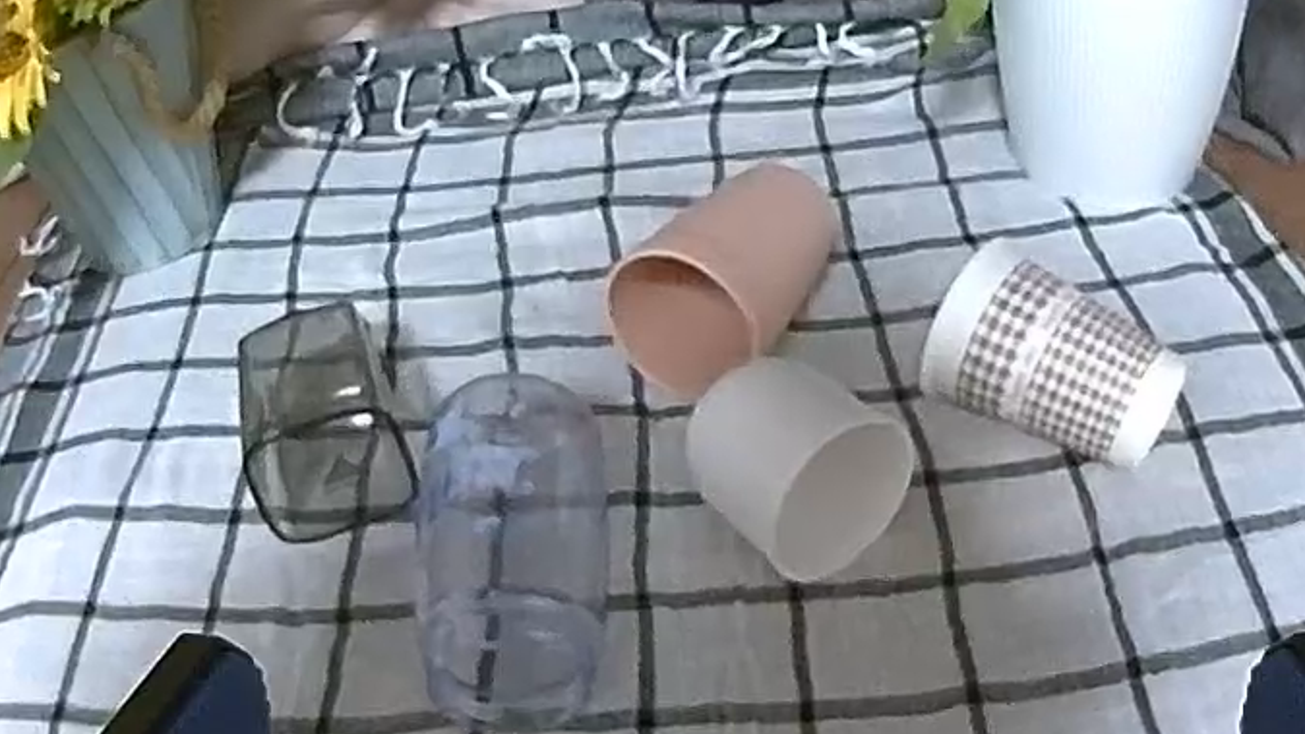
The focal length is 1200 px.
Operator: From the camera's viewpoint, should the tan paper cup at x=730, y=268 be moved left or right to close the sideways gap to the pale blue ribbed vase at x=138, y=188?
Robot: Left.
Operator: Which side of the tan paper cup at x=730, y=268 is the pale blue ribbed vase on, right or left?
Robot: Left.
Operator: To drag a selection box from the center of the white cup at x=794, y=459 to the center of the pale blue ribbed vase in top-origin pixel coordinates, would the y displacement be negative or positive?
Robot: Negative.
